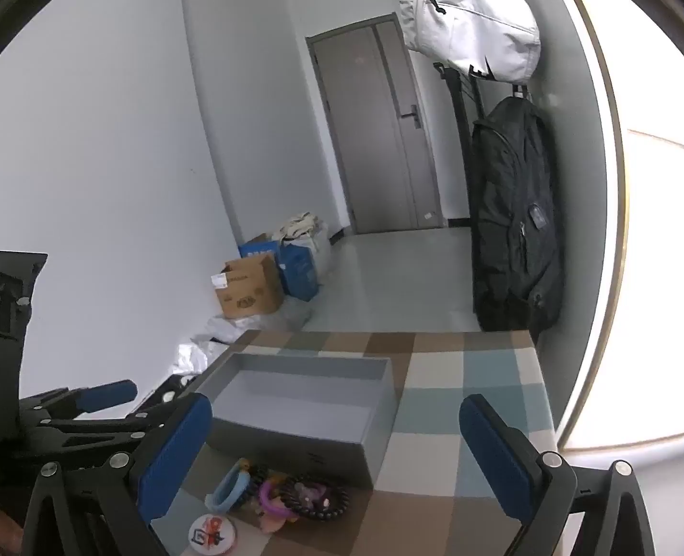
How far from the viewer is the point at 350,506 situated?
0.577 ft

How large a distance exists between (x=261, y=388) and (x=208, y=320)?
3.496 feet

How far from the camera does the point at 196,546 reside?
141 millimetres

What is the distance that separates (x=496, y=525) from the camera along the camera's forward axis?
5.03 inches

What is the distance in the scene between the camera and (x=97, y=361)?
29.13 inches

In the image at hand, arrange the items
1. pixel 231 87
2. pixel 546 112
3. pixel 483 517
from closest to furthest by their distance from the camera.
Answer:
pixel 483 517, pixel 546 112, pixel 231 87

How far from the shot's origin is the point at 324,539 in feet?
0.493

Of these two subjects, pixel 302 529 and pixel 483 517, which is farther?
pixel 302 529

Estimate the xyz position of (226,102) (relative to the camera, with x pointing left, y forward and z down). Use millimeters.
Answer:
(642, 1379, -1014)

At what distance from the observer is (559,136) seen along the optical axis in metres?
0.324

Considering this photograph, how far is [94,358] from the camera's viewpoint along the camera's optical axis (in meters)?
0.731

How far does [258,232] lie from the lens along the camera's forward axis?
5.464 ft

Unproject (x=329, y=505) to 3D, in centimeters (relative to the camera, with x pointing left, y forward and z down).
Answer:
(0.8, 16.3, 15.9)

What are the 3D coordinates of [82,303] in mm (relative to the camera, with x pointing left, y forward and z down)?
(882, 718, 56)

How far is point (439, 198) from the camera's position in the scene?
2350 mm

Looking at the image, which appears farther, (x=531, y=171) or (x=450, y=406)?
(x=531, y=171)

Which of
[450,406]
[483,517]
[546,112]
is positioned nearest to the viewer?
[483,517]

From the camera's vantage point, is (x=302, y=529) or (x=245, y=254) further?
(x=245, y=254)

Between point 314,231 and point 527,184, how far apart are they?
133.0 centimetres

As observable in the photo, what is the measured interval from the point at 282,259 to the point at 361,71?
1885mm

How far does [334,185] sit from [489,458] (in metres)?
2.679

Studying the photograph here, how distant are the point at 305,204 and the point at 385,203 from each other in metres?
0.767

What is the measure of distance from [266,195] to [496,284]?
5.074 ft
